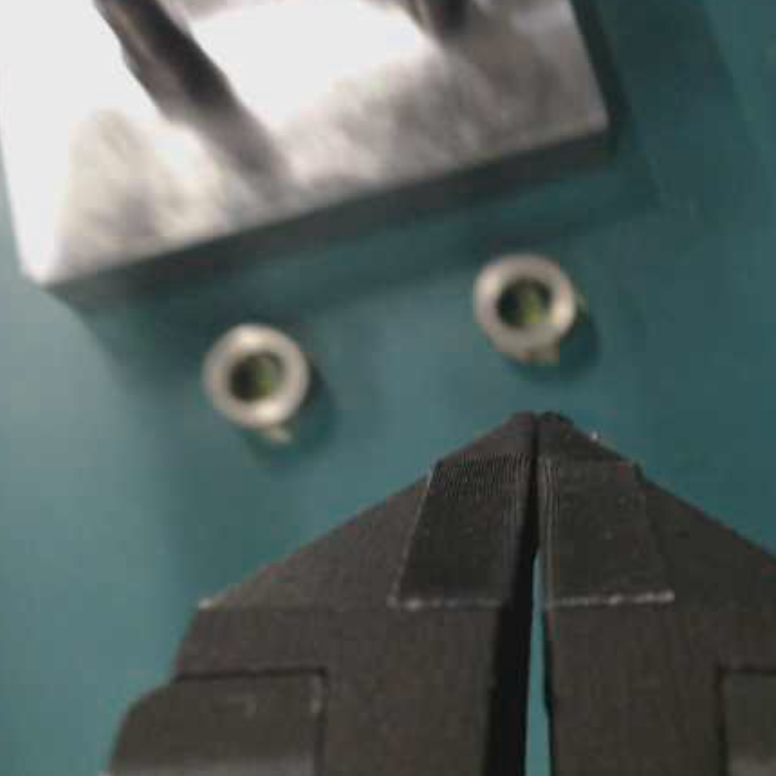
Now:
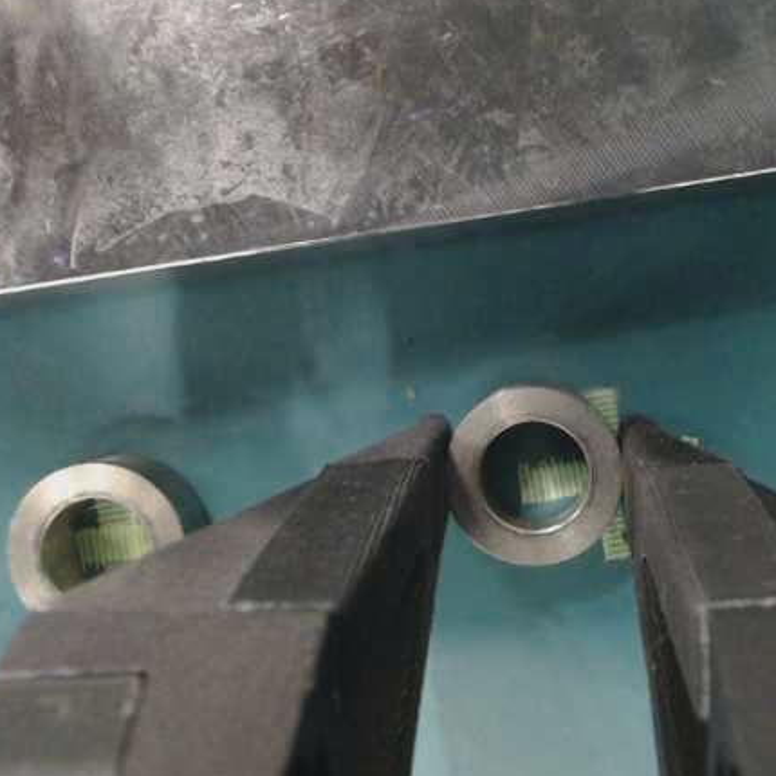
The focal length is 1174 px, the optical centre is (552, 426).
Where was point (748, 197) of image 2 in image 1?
[588, 152]
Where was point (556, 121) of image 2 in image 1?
[468, 98]
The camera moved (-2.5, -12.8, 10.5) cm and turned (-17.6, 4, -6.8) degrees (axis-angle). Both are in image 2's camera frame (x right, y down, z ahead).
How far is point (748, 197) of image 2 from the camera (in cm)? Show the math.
Match in image 1: (588, 152)
Lens distortion: small
Corrected for the turn = (588, 152) rotated by (17.6, -4, 6.8) degrees = (565, -269)
Shift in y = -269 − 197 = -466 px
Pixels from centre = -269 − 426 = -695 px
Depth = (focal length × move down − pixels from centre × move ahead) / shift = (1174 × (-12.8) − (-695) × 10.5) / (-466) = (-15027.2 − (-7297.5)) / (-466) = -7729.7 / (-466) = 16.6 cm
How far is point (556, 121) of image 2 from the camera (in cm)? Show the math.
Match in image 1: (468, 98)
Lens distortion: small
Corrected for the turn = (468, 98) rotated by (17.6, -4, 6.8) degrees = (435, -361)
Shift in y = -361 − 121 = -482 px
Pixels from centre = -361 − 426 = -787 px
Depth = (focal length × move down − pixels from centre × move ahead) / shift = (1174 × (-12.8) − (-787) × 10.5) / (-482) = (-15027.2 − (-8263.5)) / (-482) = -6763.7 / (-482) = 14.0 cm
